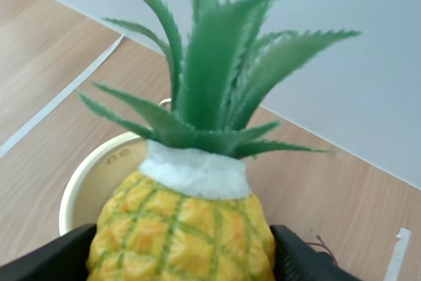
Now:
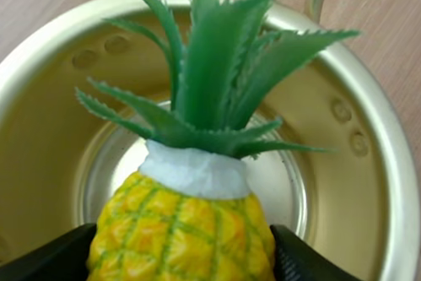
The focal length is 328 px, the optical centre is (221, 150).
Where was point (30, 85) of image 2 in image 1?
[94, 168]
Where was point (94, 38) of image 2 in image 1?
[118, 149]
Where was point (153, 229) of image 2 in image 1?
moved
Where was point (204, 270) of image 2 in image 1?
moved
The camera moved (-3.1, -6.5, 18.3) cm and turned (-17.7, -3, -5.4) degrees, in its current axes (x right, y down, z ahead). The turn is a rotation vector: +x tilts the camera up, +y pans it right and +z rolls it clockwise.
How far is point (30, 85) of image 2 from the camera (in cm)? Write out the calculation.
Same point in image 1: (94, 168)
Lens distortion: small
Without the rotation = (94, 168) rotated by (17.7, 3, 5.4) degrees = (113, 54)
Shift in x = 113 - 30 = 83 px
Pixels from centre = 113 - 221 = -108 px
Depth = (focal length * move right - pixels from centre * move ahead) / shift = (328 * (-3.1) - (-108) * 18.3) / 83 = (-1016.8 - (-1976.4)) / 83 = 959.6 / 83 = 11.6 cm
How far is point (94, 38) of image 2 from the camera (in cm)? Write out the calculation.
Same point in image 1: (118, 149)
Lens distortion: small
Without the rotation = (118, 149) rotated by (17.7, 3, 5.4) degrees = (137, 36)
Shift in x = 137 - 94 = 43 px
Pixels from centre = 137 - 221 = -84 px
Depth = (focal length * move right - pixels from centre * move ahead) / shift = (328 * (-3.1) - (-84) * 18.3) / 43 = (-1016.8 - (-1537.2)) / 43 = 520.4 / 43 = 12.1 cm
